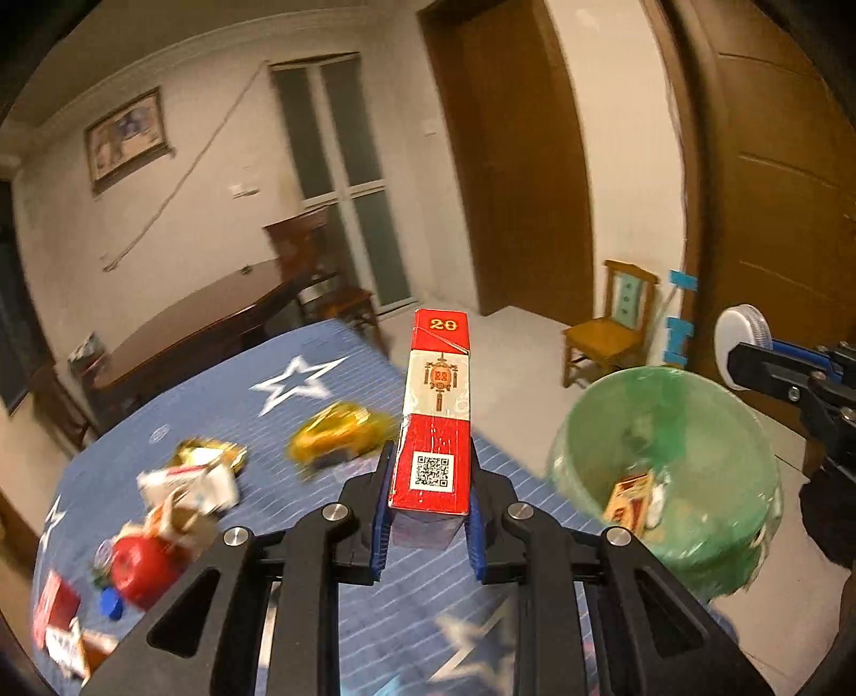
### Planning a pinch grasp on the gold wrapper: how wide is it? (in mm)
The gold wrapper measures 58 mm across.

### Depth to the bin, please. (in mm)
The photo places the bin at a depth of 307 mm.

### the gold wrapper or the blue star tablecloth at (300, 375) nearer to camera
Looking at the gold wrapper and the blue star tablecloth, what sits nearer the lens is the gold wrapper.

